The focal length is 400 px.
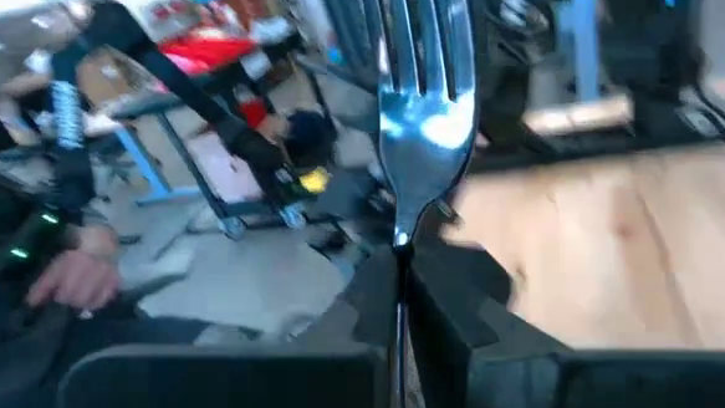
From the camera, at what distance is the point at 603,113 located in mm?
613

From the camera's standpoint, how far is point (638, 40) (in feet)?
1.45

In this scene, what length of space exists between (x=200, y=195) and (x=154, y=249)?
0.59 meters

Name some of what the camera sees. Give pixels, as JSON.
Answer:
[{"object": "fork", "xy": [419, 103]}]

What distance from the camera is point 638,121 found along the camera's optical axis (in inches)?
20.37

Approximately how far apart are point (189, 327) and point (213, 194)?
1556 mm

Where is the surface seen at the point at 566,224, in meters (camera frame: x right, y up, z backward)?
(0.235, -0.024, -0.463)

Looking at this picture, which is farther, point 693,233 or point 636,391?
point 693,233

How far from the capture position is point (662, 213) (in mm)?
428

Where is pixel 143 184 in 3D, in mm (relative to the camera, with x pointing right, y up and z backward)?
(-1865, 165, -3439)

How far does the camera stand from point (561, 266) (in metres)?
0.41

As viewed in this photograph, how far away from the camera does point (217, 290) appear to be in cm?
186.5

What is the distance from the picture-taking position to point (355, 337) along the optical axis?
0.200 feet

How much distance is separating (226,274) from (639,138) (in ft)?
5.91

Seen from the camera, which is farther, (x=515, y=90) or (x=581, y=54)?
(x=581, y=54)

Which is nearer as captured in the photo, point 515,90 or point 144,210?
point 515,90

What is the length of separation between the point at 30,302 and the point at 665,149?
0.83 m

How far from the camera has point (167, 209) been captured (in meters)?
2.88
